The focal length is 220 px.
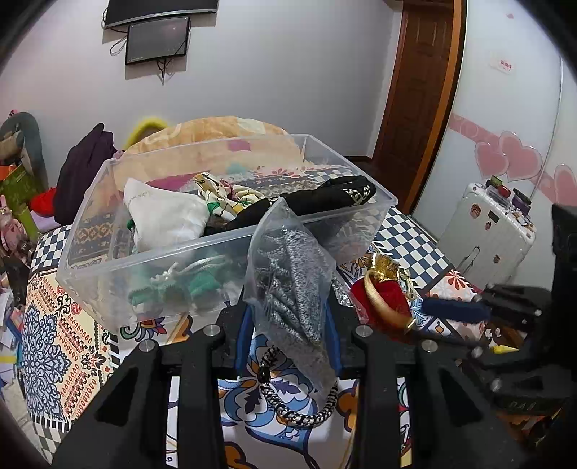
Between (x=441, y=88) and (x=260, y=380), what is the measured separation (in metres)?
2.165

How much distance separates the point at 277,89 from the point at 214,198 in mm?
1606

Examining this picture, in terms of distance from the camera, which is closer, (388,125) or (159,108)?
(159,108)

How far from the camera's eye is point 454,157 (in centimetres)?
95.5

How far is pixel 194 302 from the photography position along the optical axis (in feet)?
0.488

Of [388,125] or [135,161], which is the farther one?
[388,125]

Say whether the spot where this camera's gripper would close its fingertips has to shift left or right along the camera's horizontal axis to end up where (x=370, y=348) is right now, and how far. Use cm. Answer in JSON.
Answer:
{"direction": "right", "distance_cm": 2.9}

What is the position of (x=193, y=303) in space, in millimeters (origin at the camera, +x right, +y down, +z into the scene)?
(-72, 53, 149)

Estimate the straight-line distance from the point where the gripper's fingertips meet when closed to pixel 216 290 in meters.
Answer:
0.056

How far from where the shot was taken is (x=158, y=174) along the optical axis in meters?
0.213

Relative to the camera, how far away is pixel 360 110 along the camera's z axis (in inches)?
73.61

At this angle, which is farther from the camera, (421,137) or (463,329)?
(421,137)

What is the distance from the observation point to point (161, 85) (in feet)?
3.272

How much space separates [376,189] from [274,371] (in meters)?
0.169

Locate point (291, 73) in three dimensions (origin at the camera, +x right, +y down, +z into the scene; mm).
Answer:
(16, -1200, 1353)

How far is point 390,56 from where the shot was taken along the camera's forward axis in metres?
1.514

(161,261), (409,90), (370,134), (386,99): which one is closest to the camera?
(161,261)

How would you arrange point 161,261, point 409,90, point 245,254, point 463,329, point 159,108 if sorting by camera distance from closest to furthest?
point 161,261 → point 245,254 → point 463,329 → point 159,108 → point 409,90

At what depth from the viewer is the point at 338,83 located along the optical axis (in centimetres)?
157.6

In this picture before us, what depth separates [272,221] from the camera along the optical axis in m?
0.108

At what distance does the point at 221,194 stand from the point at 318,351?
0.477 ft

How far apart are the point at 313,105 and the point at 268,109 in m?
0.410

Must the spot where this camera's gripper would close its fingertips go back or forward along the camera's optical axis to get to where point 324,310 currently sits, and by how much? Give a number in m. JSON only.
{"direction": "back", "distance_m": 0.036}

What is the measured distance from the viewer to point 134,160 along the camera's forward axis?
0.186 metres

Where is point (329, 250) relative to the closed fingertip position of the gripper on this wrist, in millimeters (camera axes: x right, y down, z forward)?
(33, -20, 49)

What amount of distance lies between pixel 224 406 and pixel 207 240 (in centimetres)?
10.7

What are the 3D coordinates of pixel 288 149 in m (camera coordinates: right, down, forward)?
(0.000, -0.107, 0.273)
